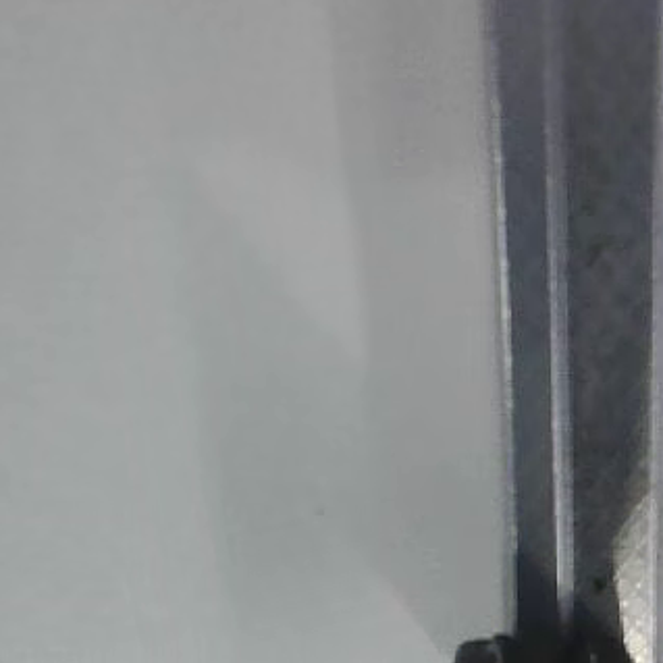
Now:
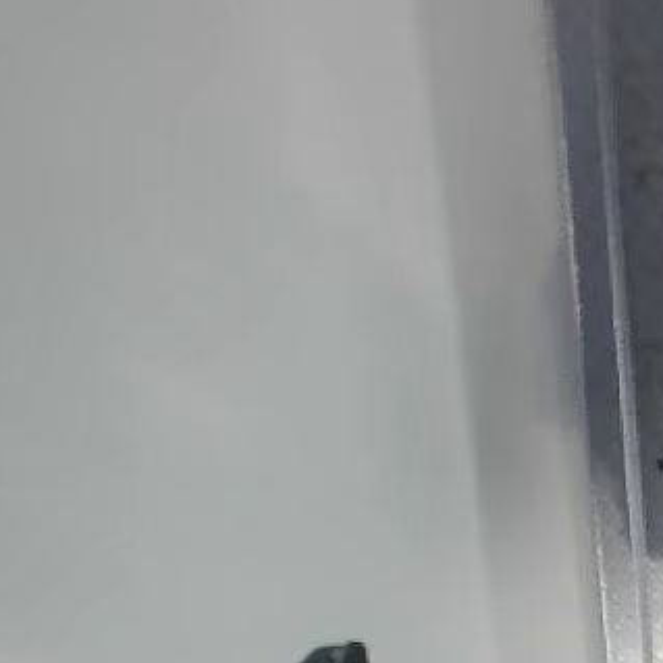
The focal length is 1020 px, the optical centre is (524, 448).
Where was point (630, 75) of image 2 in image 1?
[587, 131]
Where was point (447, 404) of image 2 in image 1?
[349, 501]
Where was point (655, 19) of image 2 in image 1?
[620, 66]
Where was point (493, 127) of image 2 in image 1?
[417, 180]
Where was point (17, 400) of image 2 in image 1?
out of view
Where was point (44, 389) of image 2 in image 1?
out of view
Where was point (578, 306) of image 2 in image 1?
[511, 398]
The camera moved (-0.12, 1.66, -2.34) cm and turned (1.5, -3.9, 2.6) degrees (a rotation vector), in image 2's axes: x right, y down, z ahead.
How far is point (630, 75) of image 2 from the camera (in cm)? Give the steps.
Same point in image 1: (587, 131)
Lens distortion: small
With the camera's turn undone = (587, 131) rotated by (-1.5, 3.9, -2.6) degrees = (642, 154)
Parallax in y = 154 - 75 = 79 px
Pixels from centre = 154 - 448 = -294 px
Depth = (focal length * move down - pixels from centre * move ahead) / parallax = (1020 * 1.66 - (-294) * (-2.34)) / 79 = (1693.2 - 687.96) / 79 = 1005.24 / 79 = 12.7 cm
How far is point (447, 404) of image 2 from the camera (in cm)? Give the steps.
Same point in image 1: (349, 501)
Lens distortion: small
With the camera's turn undone = (349, 501) rotated by (-1.5, 3.9, -2.6) degrees = (423, 533)
Parallax in y = 533 - 404 = 129 px
Pixels from centre = 533 - 448 = 85 px
Depth = (focal length * move down - pixels from centre * move ahead) / parallax = (1020 * 1.66 - 85 * (-2.34)) / 129 = (1693.2 - (-198.9)) / 129 = 1892.1 / 129 = 14.7 cm
